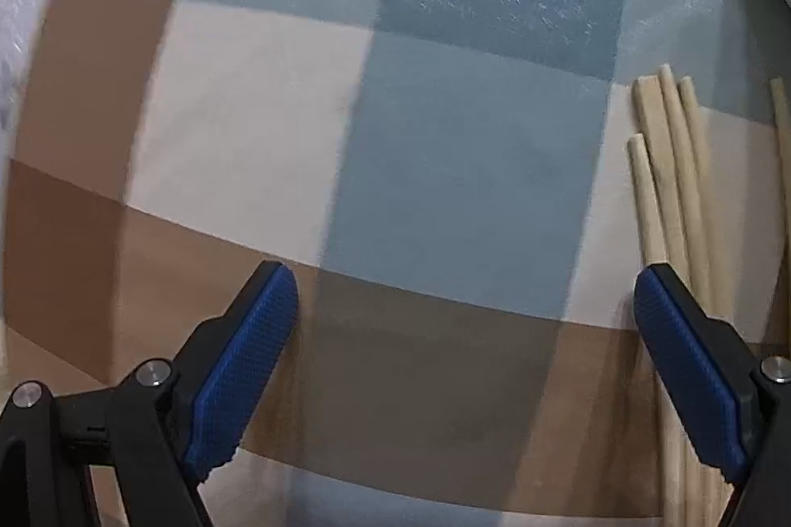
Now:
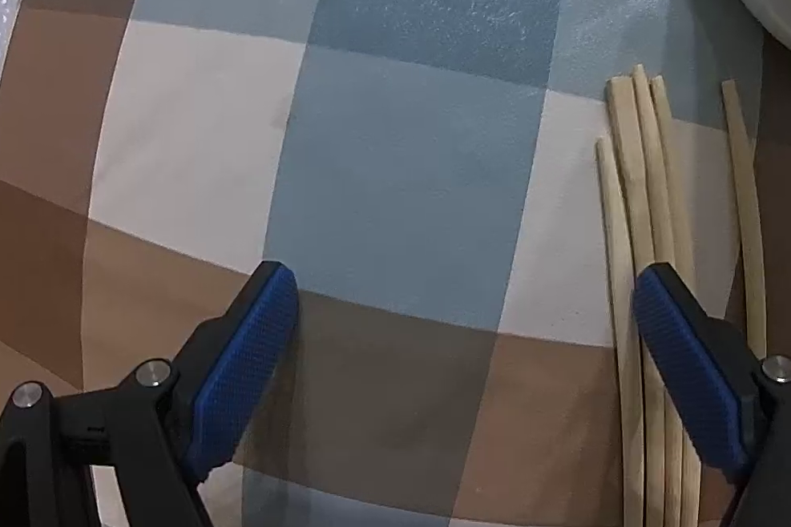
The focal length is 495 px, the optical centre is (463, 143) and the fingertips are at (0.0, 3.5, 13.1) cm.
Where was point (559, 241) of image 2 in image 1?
[619, 232]
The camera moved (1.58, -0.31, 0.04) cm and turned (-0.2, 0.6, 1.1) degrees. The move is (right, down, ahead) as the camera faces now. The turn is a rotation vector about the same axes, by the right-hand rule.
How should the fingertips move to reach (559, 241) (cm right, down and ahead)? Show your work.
Same point in image 1: (619, 232)
Lens distortion: too large to triangulate
Depth by eye ≈ 12.1 cm
Right of the camera = (x - centre x) × depth / focal length = (559 - 463) × 12.1 / 495 = 2.3 cm
Down from the camera = (y - centre y) × depth / focal length = (241 - 143) × 12.1 / 495 = 2.4 cm
Offset = (right, down, depth) - fingertips = (2.3, 2.4, 12.1) - (0.0, 3.5, 13.1) = (2.3, -1.1, -1.0) cm
Between the fingers? maybe
